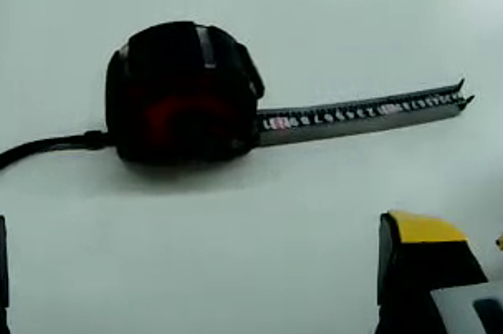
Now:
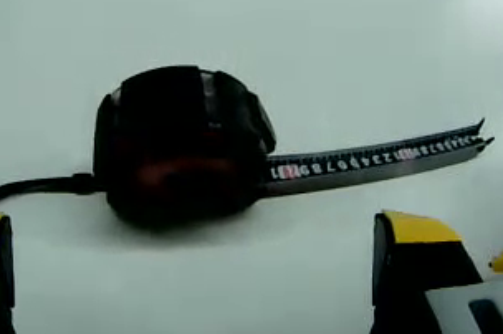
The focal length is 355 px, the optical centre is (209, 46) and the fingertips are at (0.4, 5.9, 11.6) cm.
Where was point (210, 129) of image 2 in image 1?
[206, 70]
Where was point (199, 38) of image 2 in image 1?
[192, 13]
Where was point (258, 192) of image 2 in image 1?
[253, 140]
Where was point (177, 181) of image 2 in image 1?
[179, 120]
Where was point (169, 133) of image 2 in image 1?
[172, 74]
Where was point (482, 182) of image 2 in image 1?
[467, 141]
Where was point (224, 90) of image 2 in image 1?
[217, 41]
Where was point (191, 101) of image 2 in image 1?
[189, 49]
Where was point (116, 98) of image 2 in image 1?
[125, 52]
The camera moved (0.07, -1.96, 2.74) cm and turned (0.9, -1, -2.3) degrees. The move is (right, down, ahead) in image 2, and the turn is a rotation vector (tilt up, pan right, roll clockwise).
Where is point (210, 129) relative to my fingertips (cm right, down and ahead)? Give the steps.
In image 1: (206, 70)
Lens distortion: small
With the camera's turn undone = (206, 70) rotated by (-0.9, 1, 2.3) degrees = (211, 76)
Shift in y = 76 - 129 = -53 px
Pixels from centre = 76 - 46 = 30 px
Depth = (focal length × move down - pixels from centre × move ahead) / shift = (355 × (-1.96) - 30 × 2.74) / (-53) = (-695.8 - 82.2) / (-53) = -778 / (-53) = 14.7 cm
Right of the camera = (x - centre x) × depth / focal length = (210 - 209) × 14.7 / 355 = 0.0 cm
Down from the camera = (y - centre y) × depth / focal length = (129 - 46) × 14.7 / 355 = 3.4 cm
From the fingertips = (right, down, depth) - fingertips = (0.0, 3.4, 14.7) - (0.4, 5.9, 11.6) = (-0.4, -2.5, 3.1) cm
Would closing now pinch that exact spot? no
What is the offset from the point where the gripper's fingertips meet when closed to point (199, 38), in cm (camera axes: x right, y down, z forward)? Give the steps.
In image 1: (192, 13)
Lens distortion: small
With the camera's turn undone = (192, 13) rotated by (-0.9, 1, 2.3) degrees = (199, 18)
Shift in y = 18 - 38 = -20 px
Pixels from centre = 18 - 46 = -28 px
Depth = (focal length × move down - pixels from centre × move ahead) / shift = (355 × (-1.96) - (-28) × 2.74) / (-20) = (-695.8 - (-76.72)) / (-20) = -619.08 / (-20) = 31.0 cm
Right of the camera = (x - centre x) × depth / focal length = (199 - 209) × 31.0 / 355 = -0.9 cm
Down from the camera = (y - centre y) × depth / focal length = (38 - 46) × 31.0 / 355 = -0.7 cm
From the fingertips = (right, down, depth) - fingertips = (-0.9, -0.7, 31.0) - (0.4, 5.9, 11.6) = (-1.3, -6.6, 19.4) cm
Would closing now pinch that exact spot? no
